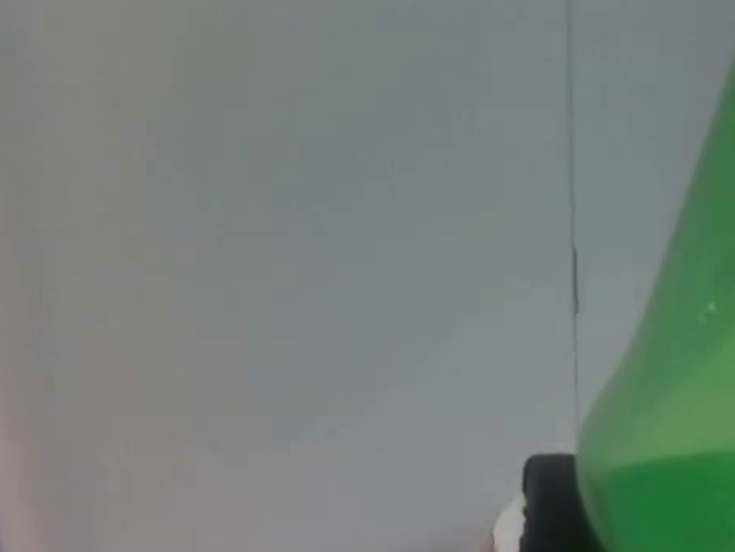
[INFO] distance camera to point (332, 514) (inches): 18.3
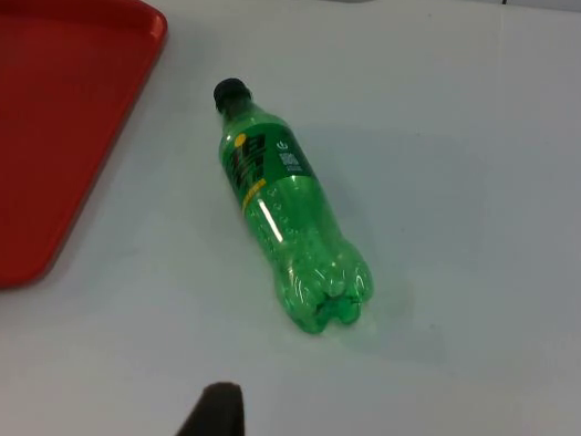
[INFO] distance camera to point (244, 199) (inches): 19.0
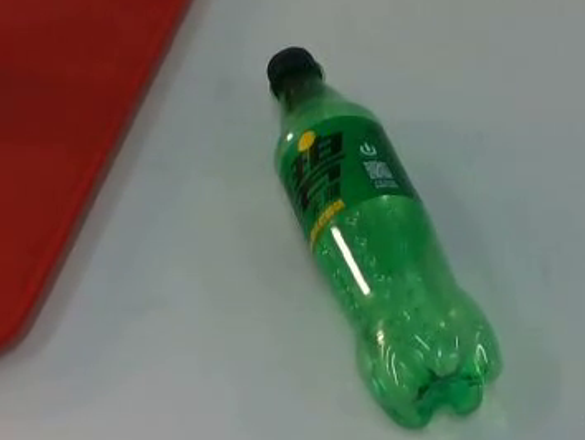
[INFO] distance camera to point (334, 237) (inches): 18.6
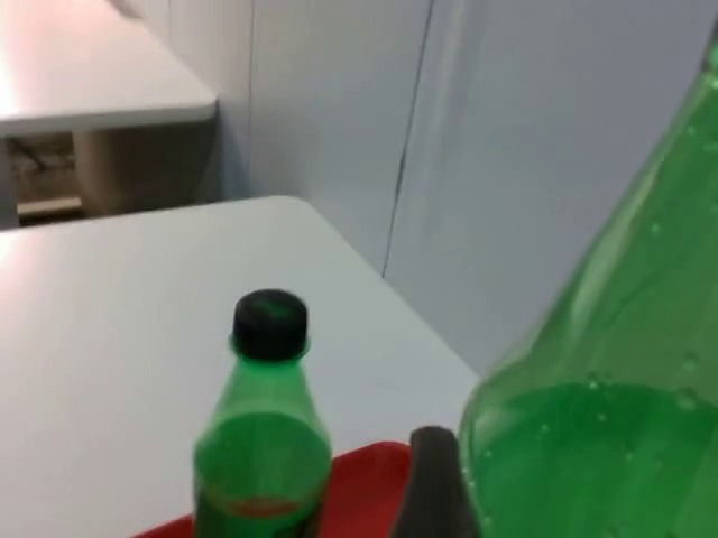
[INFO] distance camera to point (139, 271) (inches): 27.2
